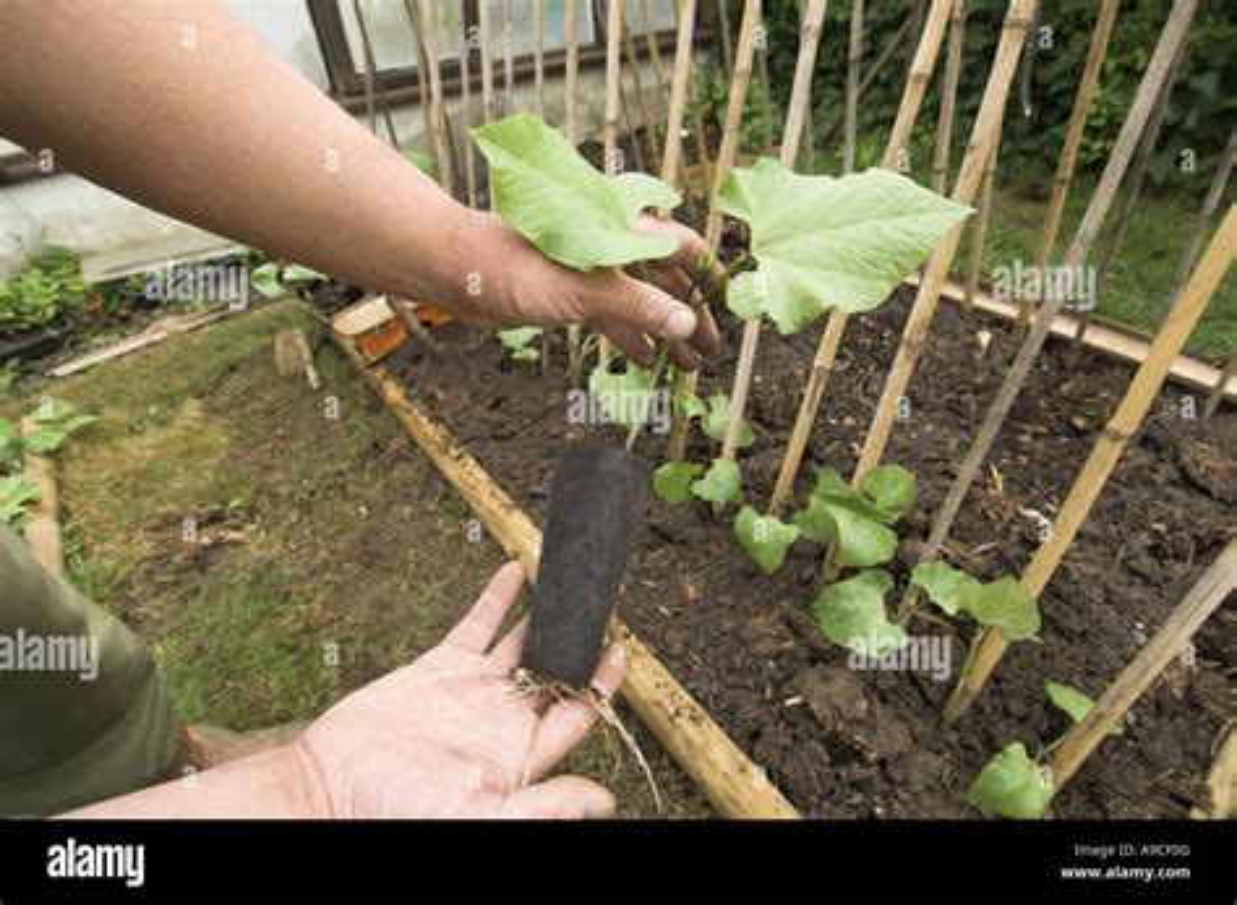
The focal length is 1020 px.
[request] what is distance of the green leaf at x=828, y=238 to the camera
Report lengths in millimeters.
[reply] 482
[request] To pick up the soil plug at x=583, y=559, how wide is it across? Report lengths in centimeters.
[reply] 4.5
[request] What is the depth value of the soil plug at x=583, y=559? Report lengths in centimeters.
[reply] 53.6
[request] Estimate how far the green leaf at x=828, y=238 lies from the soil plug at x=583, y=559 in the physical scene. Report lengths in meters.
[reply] 0.204
